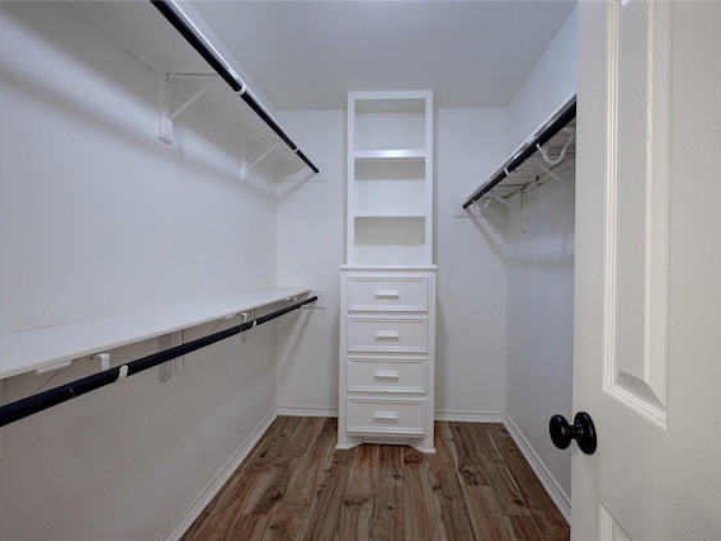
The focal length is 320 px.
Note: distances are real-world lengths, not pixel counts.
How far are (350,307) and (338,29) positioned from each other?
146 cm

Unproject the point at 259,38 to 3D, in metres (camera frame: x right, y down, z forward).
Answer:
(-0.50, -1.18, 1.64)

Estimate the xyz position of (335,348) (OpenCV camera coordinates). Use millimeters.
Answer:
(-171, 578, 2349)

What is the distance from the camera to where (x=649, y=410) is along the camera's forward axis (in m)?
0.37

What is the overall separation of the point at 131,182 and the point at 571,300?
1.75 metres

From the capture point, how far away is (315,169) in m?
2.21

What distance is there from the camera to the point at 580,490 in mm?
511

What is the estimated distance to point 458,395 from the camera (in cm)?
223

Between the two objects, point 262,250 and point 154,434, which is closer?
point 154,434

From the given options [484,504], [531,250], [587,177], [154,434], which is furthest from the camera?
[531,250]

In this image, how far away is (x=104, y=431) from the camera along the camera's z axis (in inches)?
39.1

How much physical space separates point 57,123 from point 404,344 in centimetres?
168

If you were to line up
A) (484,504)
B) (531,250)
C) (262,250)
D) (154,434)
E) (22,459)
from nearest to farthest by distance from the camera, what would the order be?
1. (22,459)
2. (154,434)
3. (484,504)
4. (531,250)
5. (262,250)

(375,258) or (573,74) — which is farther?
(375,258)

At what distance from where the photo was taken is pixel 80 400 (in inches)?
36.1

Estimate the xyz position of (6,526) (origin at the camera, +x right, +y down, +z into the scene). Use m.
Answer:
(-0.80, 0.58, 0.77)

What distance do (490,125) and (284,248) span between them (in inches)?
68.8

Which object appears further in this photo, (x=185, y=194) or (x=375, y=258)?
(x=375, y=258)

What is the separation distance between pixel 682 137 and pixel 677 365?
0.81 feet

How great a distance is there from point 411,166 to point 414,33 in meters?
0.84

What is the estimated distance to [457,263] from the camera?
7.35ft

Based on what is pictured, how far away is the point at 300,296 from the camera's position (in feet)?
7.56

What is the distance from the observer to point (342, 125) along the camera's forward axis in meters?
2.34
